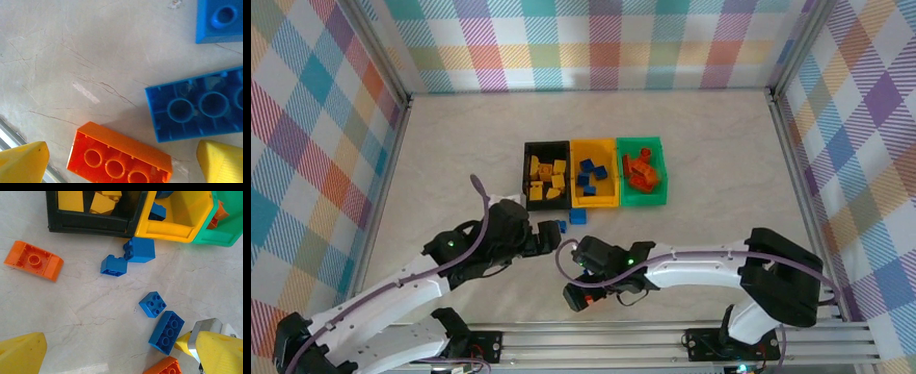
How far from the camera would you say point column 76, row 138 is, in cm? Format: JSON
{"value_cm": 9.8}
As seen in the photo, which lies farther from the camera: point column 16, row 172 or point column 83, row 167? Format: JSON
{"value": "point column 83, row 167"}
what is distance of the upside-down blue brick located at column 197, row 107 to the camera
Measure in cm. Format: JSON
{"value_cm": 8.1}
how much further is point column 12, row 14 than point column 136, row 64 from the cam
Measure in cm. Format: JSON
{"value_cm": 2.4}
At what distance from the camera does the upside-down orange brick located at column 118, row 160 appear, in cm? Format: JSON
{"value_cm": 9.3}
